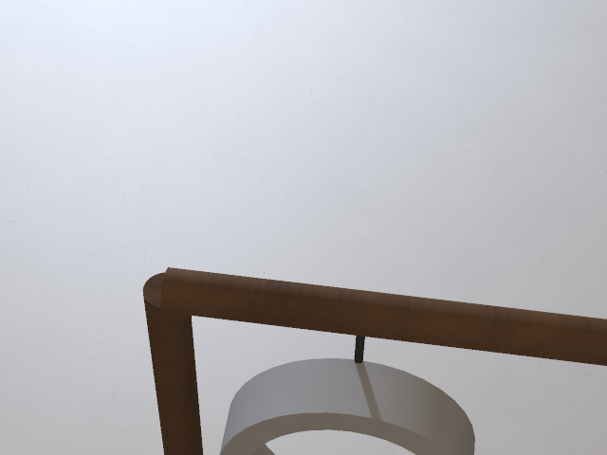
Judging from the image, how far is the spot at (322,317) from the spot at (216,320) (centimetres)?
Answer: 60.1 cm
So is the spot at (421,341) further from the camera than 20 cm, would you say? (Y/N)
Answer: Y
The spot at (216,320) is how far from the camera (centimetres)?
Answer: 100.5 cm
